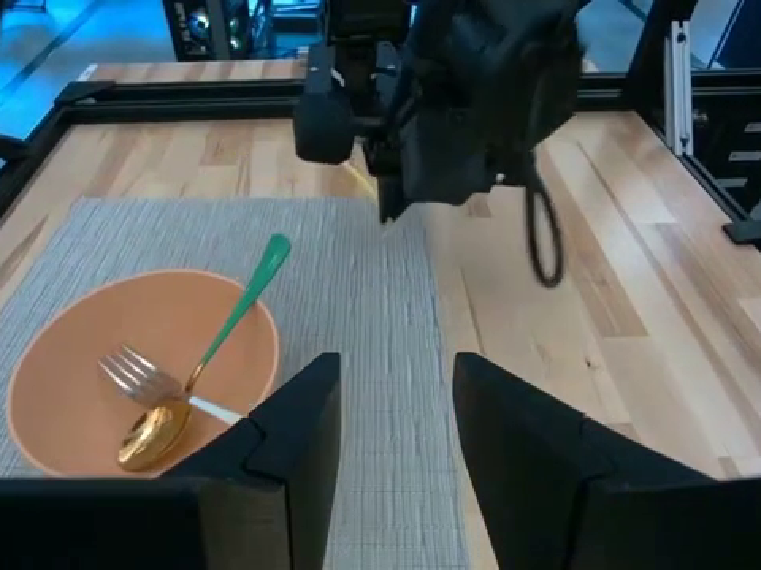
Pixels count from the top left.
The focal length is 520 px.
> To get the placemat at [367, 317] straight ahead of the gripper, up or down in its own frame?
down
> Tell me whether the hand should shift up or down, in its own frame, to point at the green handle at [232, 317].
down
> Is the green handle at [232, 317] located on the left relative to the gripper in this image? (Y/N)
Y
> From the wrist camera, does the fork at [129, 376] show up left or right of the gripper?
left
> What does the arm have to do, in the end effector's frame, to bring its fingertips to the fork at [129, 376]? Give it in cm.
left by 15.6 cm, then down by 11.0 cm, then forward by 19.5 cm
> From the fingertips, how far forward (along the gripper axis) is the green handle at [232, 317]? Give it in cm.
20.0 cm
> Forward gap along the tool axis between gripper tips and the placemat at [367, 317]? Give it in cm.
28.1 cm
